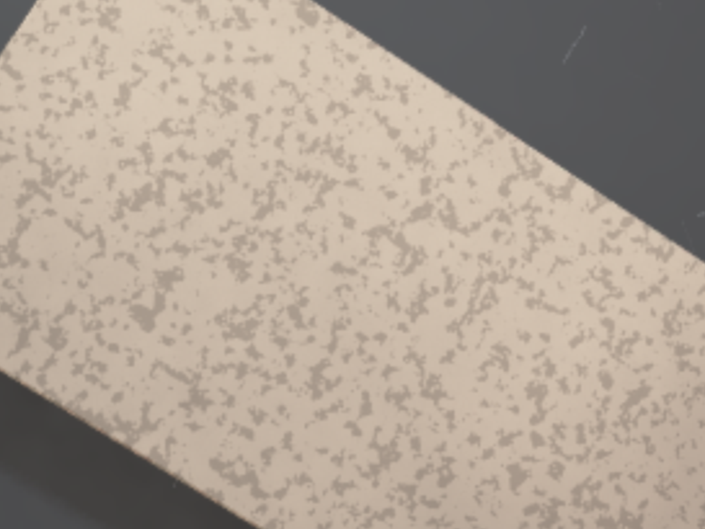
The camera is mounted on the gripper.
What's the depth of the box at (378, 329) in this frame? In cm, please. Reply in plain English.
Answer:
The depth is 22.7 centimeters.
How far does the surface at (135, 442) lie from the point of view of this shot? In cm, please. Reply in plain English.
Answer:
About 21.7 centimeters.
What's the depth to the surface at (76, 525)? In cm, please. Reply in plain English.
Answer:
It's 23.3 centimeters away.
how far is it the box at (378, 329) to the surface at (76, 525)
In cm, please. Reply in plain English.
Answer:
It comes to 9.0 centimeters.
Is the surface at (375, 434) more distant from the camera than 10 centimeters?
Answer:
Yes.
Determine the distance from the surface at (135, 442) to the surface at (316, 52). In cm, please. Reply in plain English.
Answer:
Estimated: 10.1 centimeters.
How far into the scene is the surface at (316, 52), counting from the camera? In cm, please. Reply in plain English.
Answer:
Its depth is about 22.8 centimeters.
